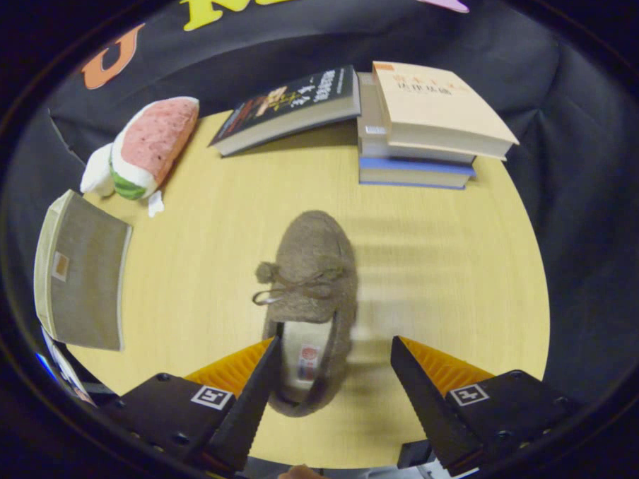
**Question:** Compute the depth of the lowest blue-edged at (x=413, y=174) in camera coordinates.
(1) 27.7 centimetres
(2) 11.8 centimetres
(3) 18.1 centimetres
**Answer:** 1

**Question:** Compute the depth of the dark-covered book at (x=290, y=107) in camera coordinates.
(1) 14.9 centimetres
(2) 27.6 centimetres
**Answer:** 2

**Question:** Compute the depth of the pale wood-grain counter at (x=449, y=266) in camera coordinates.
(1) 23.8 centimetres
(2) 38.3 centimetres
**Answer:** 1

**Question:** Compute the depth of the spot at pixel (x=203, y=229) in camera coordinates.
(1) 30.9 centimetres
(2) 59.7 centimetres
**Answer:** 1

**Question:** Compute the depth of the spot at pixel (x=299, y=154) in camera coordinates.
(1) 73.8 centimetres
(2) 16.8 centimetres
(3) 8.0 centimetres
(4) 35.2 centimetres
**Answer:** 4

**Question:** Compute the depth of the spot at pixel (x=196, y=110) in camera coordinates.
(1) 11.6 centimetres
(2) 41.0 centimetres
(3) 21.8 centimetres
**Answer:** 2

